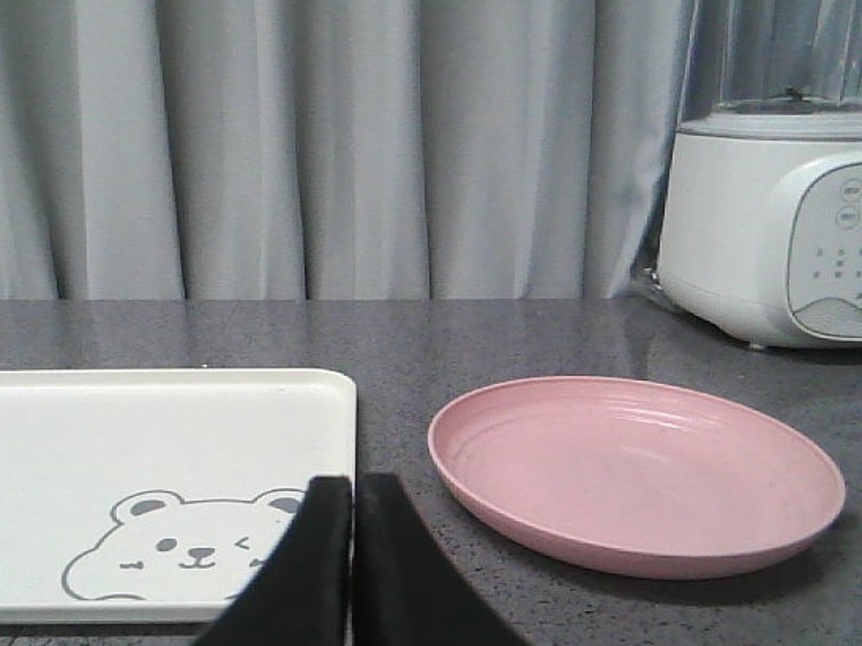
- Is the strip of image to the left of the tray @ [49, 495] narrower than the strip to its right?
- Yes.
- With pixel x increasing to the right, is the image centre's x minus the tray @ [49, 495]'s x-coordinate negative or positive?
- Positive.
